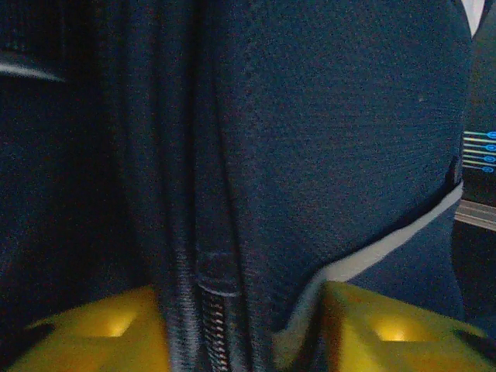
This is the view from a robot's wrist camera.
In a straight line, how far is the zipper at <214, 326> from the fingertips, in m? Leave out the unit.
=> 0.02
